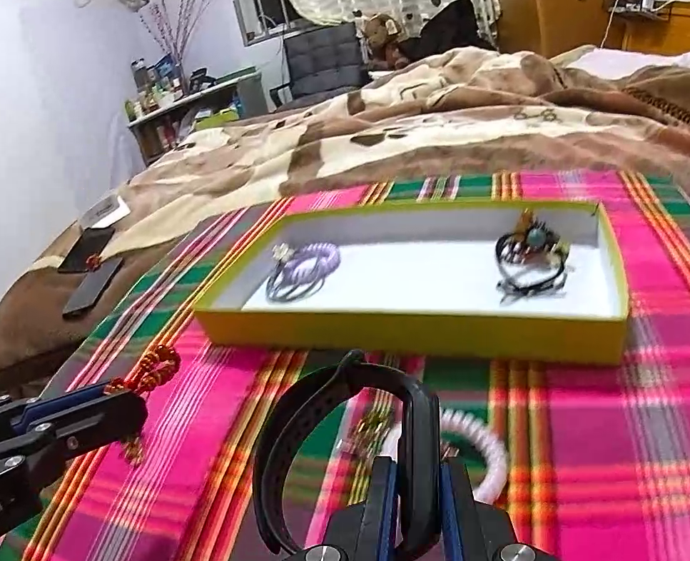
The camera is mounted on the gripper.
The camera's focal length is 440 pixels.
| the point at <591, 424> range from camera | 0.18 m. |
| the point at <391, 13> observed depth | 2.31 m. |
| distance from the point at <361, 55> to the point at <384, 58> | 0.13 m. |
| the point at <441, 229> distance to camera | 0.36 m. |
| which farther the point at <90, 154> vs the point at <454, 313> | The point at <90, 154>. |
